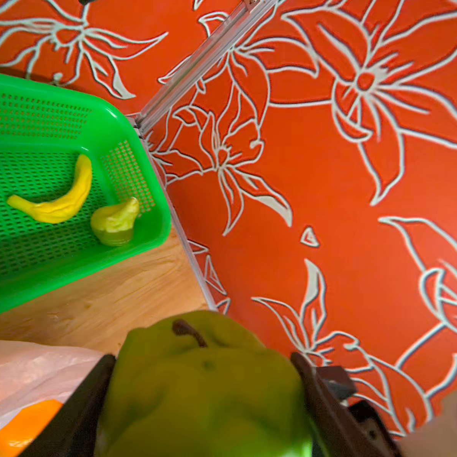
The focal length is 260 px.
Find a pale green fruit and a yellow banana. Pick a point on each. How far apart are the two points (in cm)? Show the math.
Pale green fruit: at (114, 224), depth ~ 42.0 cm
Yellow banana: at (61, 203), depth ~ 39.0 cm
Difference in the image plane ~ 7.8 cm
Depth difference = 42.0 - 39.0 = 3.0 cm
Straight-line distance = sqrt(difference in the image plane**2 + depth difference**2) = sqrt(7.8**2 + 3.0**2) = 8.4 cm
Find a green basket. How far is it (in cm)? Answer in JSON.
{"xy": [65, 99], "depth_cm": 39.7}
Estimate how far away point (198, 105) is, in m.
0.630
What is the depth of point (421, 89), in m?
0.410
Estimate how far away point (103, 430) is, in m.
0.069
